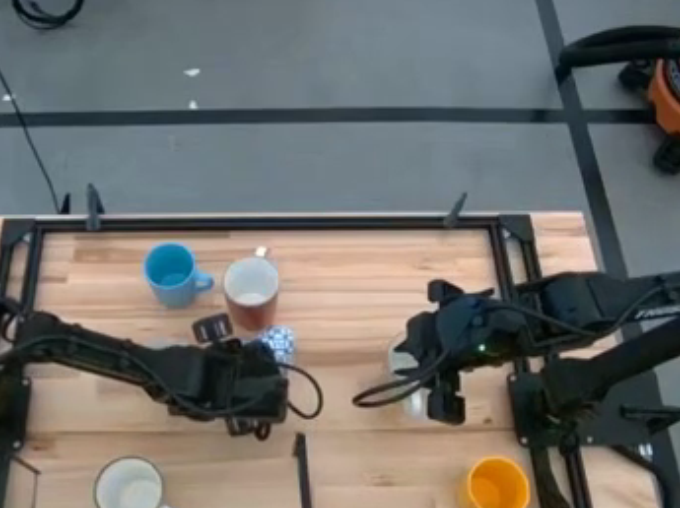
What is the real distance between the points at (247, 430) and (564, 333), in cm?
45.6
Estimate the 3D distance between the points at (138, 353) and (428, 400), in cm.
35.2
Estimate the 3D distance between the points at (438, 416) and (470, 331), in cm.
14.0
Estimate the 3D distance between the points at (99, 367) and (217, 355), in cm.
15.4
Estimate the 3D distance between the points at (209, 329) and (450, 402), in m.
0.348
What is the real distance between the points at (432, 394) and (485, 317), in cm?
15.0
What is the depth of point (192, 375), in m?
0.751
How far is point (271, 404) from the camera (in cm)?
78.5
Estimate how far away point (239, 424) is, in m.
0.926
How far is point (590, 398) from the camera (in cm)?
89.2
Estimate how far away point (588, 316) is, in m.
0.641
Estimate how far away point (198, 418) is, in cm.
81.7
